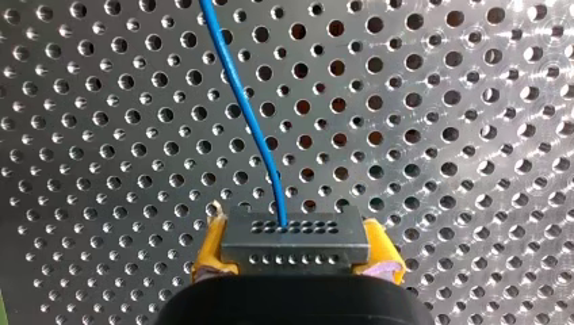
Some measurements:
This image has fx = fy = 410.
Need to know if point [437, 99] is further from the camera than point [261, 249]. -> Yes.
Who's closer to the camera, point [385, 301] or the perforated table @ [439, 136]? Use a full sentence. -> Between point [385, 301] and the perforated table @ [439, 136], the one more in the foreground is point [385, 301].
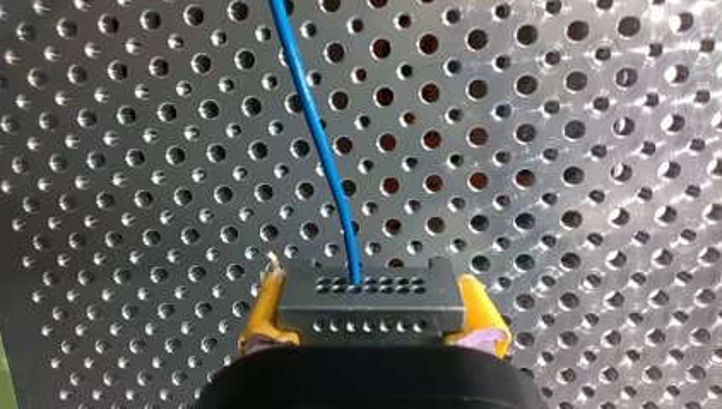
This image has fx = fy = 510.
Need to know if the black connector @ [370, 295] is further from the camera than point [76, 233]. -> No.
